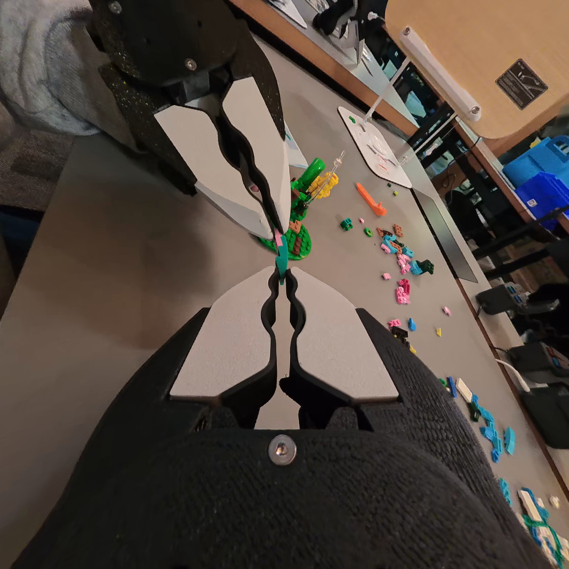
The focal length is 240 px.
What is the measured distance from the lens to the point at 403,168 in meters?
0.627

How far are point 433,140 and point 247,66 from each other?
98.53 inches

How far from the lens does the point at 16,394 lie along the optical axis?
0.115 m

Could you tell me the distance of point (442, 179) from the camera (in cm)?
259.7

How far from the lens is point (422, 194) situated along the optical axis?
23.88 inches

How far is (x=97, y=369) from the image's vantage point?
13.4cm

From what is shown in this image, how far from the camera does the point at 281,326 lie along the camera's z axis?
0.691 feet

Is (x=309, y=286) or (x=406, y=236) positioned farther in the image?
(x=406, y=236)

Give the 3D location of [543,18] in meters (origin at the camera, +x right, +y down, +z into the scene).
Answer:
(0.408, -0.419, 0.376)

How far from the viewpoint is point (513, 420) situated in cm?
34.0

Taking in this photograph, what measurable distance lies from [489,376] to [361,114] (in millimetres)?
687

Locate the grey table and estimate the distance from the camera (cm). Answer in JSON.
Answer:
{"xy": [129, 246], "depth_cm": 17.4}

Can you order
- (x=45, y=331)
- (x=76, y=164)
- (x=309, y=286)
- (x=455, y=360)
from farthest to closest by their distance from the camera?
(x=455, y=360), (x=76, y=164), (x=45, y=331), (x=309, y=286)

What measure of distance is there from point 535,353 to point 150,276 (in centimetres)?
58.1

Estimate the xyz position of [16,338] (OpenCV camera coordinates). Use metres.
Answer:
(-0.139, 0.028, 0.123)

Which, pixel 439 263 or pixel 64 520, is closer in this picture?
pixel 64 520

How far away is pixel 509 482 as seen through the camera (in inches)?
10.74

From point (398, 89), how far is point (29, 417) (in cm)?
317.9
